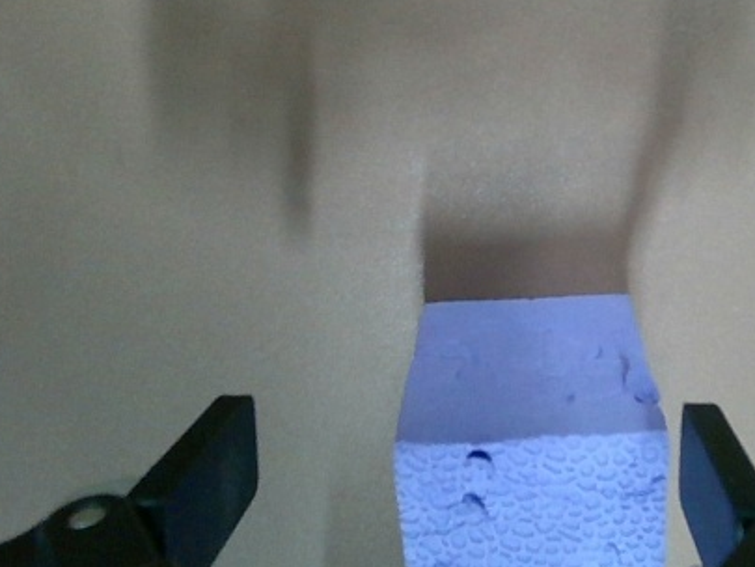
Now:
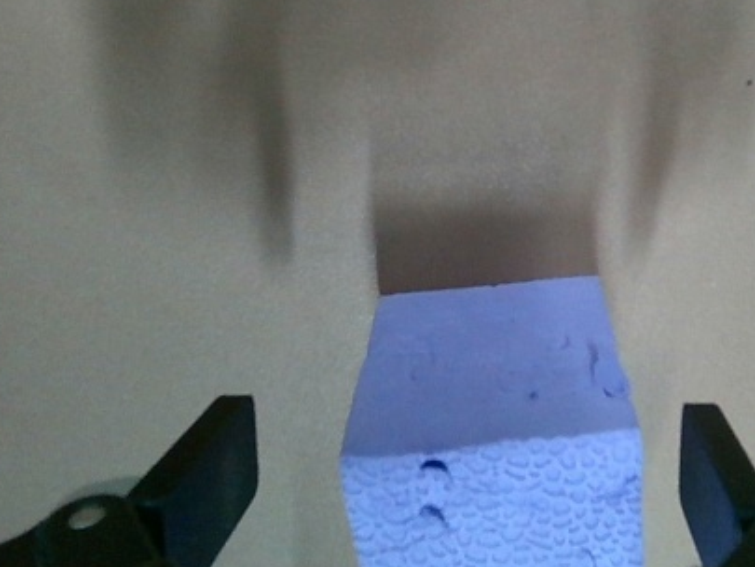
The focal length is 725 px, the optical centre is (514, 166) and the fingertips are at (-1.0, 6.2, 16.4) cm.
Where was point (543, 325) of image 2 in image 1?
[578, 336]
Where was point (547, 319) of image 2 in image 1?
[581, 332]
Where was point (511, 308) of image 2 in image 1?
[548, 320]
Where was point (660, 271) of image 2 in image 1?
[686, 293]
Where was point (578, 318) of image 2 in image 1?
[611, 331]
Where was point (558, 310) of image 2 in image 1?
[591, 324]
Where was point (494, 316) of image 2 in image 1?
[533, 326]
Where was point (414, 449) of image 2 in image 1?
[462, 439]
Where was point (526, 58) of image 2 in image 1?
[558, 71]
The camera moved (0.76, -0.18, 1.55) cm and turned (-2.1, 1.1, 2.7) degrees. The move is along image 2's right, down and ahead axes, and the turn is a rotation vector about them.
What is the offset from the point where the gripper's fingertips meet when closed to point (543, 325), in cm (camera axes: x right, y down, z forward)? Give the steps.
Match in image 1: (578, 336)
Lens distortion: small
Corrected for the turn = (578, 336) rotated by (2.1, -1.1, -2.7) degrees = (571, 305)
Parallax in x = 571 - 543 = 28 px
Pixels from centre = 571 - 514 = 57 px
Depth = (focal length * move right - pixels from centre * move ahead) / parallax = (725 * 0.76 - 57 * 1.55) / 28 = (551 - 88.35) / 28 = 462.65 / 28 = 16.5 cm
Right of the camera = (x - centre x) * depth / focal length = (543 - 514) * 16.5 / 725 = 0.7 cm
Down from the camera = (y - centre y) * depth / focal length = (325 - 166) * 16.5 / 725 = 3.6 cm
From the fingertips = (right, down, depth) - fingertips = (0.7, 3.6, 16.5) - (-1.0, 6.2, 16.4) = (1.7, -2.6, 0.1) cm
If I closed now, would that point be between the fingertips? no
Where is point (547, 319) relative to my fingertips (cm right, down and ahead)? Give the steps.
Match in image 1: (581, 332)
Lens distortion: small
Corrected for the turn = (581, 332) rotated by (2.1, -1.1, -2.7) degrees = (574, 301)
Parallax in x = 574 - 547 = 27 px
Pixels from centre = 574 - 514 = 60 px
Depth = (focal length * move right - pixels from centre * move ahead) / parallax = (725 * 0.76 - 60 * 1.55) / 27 = (551 - 93) / 27 = 458 / 27 = 17.0 cm
Right of the camera = (x - centre x) * depth / focal length = (547 - 514) * 17.0 / 725 = 0.8 cm
Down from the camera = (y - centre y) * depth / focal length = (319 - 166) * 17.0 / 725 = 3.6 cm
From the fingertips = (right, down, depth) - fingertips = (0.8, 3.6, 17.0) - (-1.0, 6.2, 16.4) = (1.8, -2.6, 0.6) cm
If I closed now, would that point be between the fingertips? no
